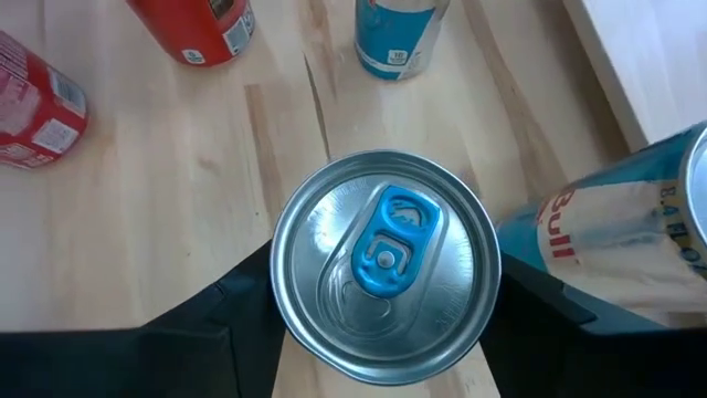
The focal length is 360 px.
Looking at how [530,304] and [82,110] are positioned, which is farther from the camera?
[82,110]

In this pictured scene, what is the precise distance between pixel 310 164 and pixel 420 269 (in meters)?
0.157

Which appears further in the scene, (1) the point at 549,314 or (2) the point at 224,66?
(2) the point at 224,66

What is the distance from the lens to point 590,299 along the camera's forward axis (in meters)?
0.068

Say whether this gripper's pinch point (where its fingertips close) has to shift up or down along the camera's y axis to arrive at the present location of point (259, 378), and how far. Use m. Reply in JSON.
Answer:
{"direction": "down", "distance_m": 0.018}

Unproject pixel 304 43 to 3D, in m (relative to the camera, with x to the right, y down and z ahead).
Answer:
(-0.033, -0.107, 0.247)

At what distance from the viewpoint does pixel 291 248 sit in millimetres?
79

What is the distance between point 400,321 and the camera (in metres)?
0.076

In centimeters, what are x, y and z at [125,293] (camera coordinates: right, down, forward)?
(-13.2, 5.6, 20.7)

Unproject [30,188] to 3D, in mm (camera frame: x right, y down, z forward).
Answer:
(-202, -6, 222)

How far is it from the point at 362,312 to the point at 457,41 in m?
0.227

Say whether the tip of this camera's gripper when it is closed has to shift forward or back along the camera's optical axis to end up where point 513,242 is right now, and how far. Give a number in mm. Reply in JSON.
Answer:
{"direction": "forward", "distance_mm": 64}

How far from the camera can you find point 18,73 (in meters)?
0.180

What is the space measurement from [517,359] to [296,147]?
0.181 meters

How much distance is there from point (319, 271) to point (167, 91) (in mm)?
217

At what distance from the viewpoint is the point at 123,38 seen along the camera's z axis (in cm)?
24.9

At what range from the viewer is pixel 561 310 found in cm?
6.3

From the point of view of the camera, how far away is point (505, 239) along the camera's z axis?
18.3 cm

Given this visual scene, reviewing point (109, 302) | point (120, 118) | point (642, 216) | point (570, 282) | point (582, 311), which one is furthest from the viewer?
point (120, 118)

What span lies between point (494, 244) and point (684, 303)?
0.066m

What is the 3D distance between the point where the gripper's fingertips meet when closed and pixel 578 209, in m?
0.071

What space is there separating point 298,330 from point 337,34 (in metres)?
0.225

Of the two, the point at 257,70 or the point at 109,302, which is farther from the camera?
the point at 257,70

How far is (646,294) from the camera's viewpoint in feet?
0.348

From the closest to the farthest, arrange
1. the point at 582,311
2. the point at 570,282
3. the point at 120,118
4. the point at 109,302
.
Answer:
the point at 582,311 < the point at 570,282 < the point at 109,302 < the point at 120,118

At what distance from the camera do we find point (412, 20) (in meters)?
0.183

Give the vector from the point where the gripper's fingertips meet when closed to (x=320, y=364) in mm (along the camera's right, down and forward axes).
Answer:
(-28, 73, 88)
